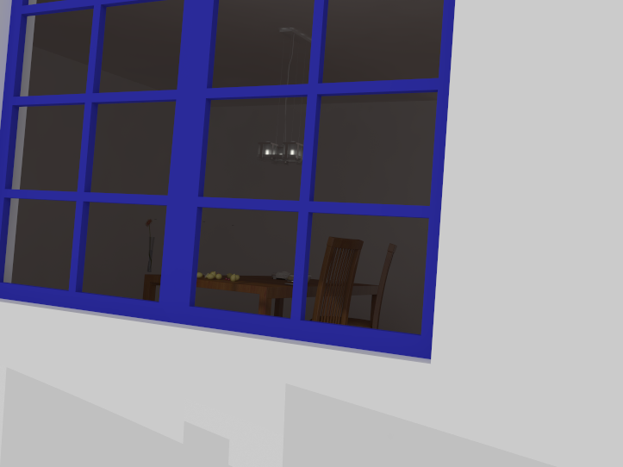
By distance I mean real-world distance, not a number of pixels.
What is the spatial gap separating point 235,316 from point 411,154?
543 cm

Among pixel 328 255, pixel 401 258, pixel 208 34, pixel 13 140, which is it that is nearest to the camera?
pixel 208 34

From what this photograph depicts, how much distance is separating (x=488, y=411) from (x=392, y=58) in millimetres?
4451

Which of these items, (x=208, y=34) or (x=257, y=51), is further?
(x=257, y=51)

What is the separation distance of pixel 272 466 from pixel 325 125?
6065 mm

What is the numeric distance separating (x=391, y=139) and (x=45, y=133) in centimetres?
326

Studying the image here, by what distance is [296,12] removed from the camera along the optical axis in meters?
4.92

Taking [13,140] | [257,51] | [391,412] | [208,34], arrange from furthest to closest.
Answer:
[257,51]
[13,140]
[208,34]
[391,412]

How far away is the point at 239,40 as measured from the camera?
5665 mm

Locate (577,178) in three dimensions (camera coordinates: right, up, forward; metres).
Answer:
(0.60, 0.12, 1.76)

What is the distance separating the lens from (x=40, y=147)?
6.39 meters

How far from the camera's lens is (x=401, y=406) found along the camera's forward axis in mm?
1921

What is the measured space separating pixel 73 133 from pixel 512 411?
572 cm

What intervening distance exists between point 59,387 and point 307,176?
1.07 m

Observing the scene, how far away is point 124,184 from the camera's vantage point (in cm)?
738

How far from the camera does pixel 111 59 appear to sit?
6536 mm

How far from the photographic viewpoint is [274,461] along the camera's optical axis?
6.80 ft

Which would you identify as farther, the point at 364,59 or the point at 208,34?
the point at 364,59

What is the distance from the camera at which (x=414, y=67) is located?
6155mm

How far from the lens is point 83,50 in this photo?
6.29 m

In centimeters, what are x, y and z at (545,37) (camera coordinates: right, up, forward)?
(55, 46, 181)

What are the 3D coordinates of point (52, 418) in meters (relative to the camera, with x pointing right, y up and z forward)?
(-0.83, -0.60, 2.44)

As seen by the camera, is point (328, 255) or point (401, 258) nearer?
point (328, 255)
